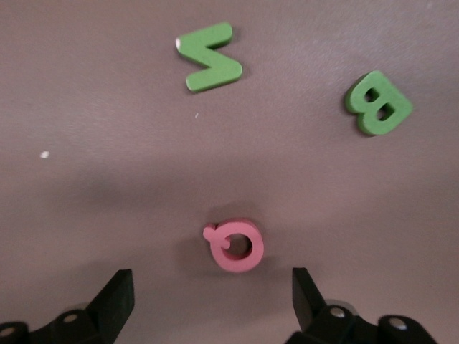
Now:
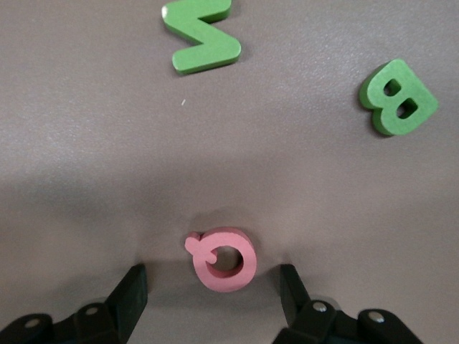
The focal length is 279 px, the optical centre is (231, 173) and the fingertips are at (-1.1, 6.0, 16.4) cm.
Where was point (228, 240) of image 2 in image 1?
[239, 229]
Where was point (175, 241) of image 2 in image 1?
[195, 231]
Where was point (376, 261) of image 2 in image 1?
[367, 243]
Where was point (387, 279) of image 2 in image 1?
[378, 258]
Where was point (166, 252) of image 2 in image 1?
[187, 240]
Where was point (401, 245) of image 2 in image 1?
[389, 228]
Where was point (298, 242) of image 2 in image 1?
[299, 229]
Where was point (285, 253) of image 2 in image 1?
[288, 238]
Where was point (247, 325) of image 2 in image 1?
[258, 300]
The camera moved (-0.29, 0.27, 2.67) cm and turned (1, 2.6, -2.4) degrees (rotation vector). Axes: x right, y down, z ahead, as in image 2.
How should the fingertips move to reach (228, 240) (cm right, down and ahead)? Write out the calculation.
In image 1: (239, 229)
Lens distortion: small
With the camera's turn undone = (239, 229) rotated by (-1, -2.6, 2.4) degrees = (224, 234)
Shift in y = 234 − 240 = -6 px, too small to triangulate
Estimated depth ≈ 13.7 cm
Right of the camera = (x − centre x) × depth / focal length = (228 − 231) × 13.7 / 279 = -0.1 cm
Down from the camera = (y − centre y) × depth / focal length = (240 − 173) × 13.7 / 279 = 3.3 cm
Offset = (right, down, depth) − fingertips = (-0.1, 3.3, 13.7) − (-1.1, 6.0, 16.4) = (1.0, -2.7, -2.7) cm
Would the fingertips close on that exact spot? no
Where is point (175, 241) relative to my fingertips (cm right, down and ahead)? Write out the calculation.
In image 1: (195, 231)
Lens distortion: small
With the camera's turn undone = (195, 231) rotated by (-1, -2.6, 2.4) degrees = (179, 235)
Shift in y = 235 − 241 = -6 px, too small to triangulate
Estimated depth ≈ 14.7 cm
Right of the camera = (x − centre x) × depth / focal length = (175 − 231) × 14.7 / 279 = -3.0 cm
Down from the camera = (y − centre y) × depth / focal length = (241 − 173) × 14.7 / 279 = 3.6 cm
Offset = (right, down, depth) − fingertips = (-3.0, 3.6, 14.7) − (-1.1, 6.0, 16.4) = (-1.9, -2.4, -1.7) cm
Would the fingertips close on that exact spot? no
